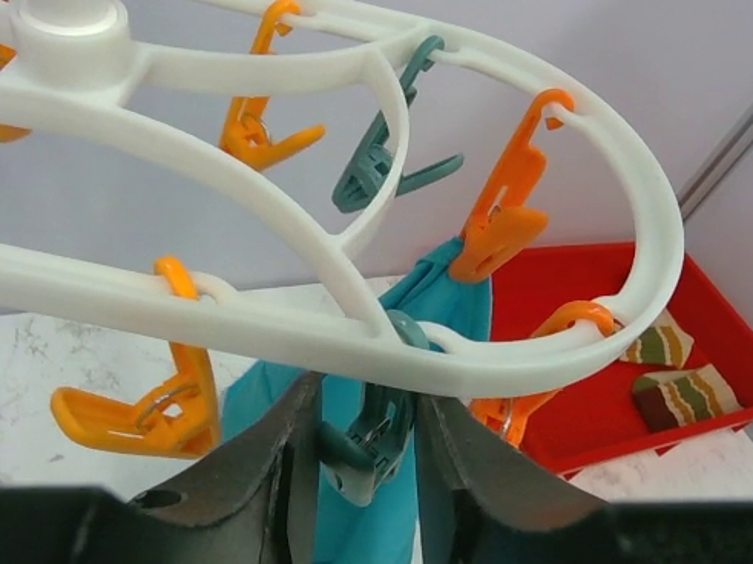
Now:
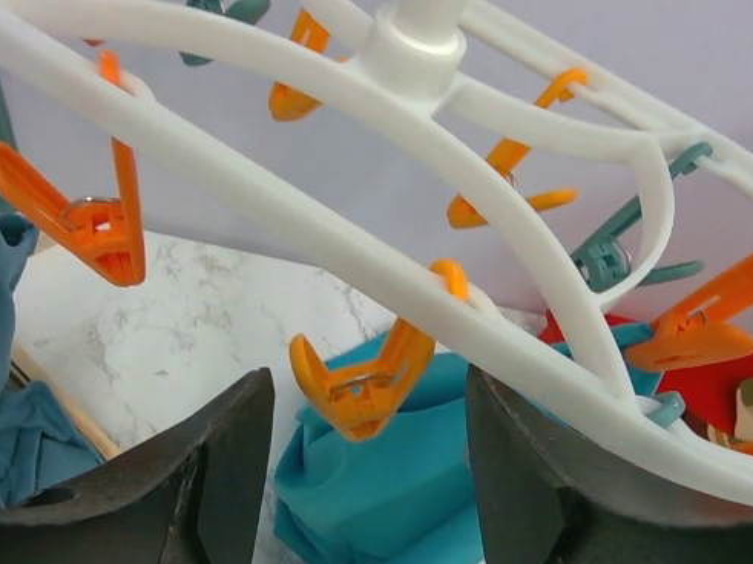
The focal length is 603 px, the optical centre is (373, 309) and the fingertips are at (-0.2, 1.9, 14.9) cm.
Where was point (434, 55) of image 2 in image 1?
[90, 36]
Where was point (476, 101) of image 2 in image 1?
[177, 69]
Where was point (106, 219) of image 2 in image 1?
out of view
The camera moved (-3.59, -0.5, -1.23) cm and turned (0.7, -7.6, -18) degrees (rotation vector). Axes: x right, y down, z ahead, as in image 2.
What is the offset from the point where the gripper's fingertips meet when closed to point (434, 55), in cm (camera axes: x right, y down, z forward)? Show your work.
Match in image 1: (90, 36)
Lens distortion: small
Corrected for the turn = (90, 36) rotated by (-0.7, 7.6, 18) degrees = (273, -3)
Shift in x = 273 − 434 = -161 px
Pixels from centre = 273 − 373 = -100 px
Depth = (focal length × move right − pixels from centre × move ahead) / shift = (603 × (-3.59) − (-100) × (-1.23)) / (-161) = (-2164.77 − 123) / (-161) = -2287.77 / (-161) = 14.2 cm
Right of the camera = (x − centre x) × depth / focal length = (434 − 373) × 14.2 / 603 = 1.4 cm
Down from the camera = (y − centre y) × depth / focal length = (55 − 309) × 14.2 / 603 = -6.0 cm
Offset = (right, down, depth) − fingertips = (1.4, -6.0, 14.2) − (-0.2, 1.9, 14.9) = (1.6, -7.9, -0.7) cm
Would the fingertips close on that exact spot? no
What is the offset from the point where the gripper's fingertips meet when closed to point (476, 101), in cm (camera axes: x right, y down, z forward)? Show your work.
Match in image 1: (177, 69)
Lens distortion: small
Corrected for the turn = (177, 69) rotated by (-0.7, 7.6, 18) degrees = (341, 48)
Shift in x = 341 − 476 = -135 px
Pixels from centre = 341 − 373 = -32 px
Depth = (focal length × move right − pixels from centre × move ahead) / shift = (603 × (-3.59) − (-32) × (-1.23)) / (-135) = (-2164.77 − 39.36) / (-135) = -2204.13 / (-135) = 16.3 cm
Right of the camera = (x − centre x) × depth / focal length = (476 − 373) × 16.3 / 603 = 2.8 cm
Down from the camera = (y − centre y) × depth / focal length = (101 − 309) × 16.3 / 603 = -5.6 cm
Offset = (right, down, depth) − fingertips = (2.8, -5.6, 16.3) − (-0.2, 1.9, 14.9) = (3.0, -7.5, 1.4) cm
Would the fingertips close on that exact spot? no
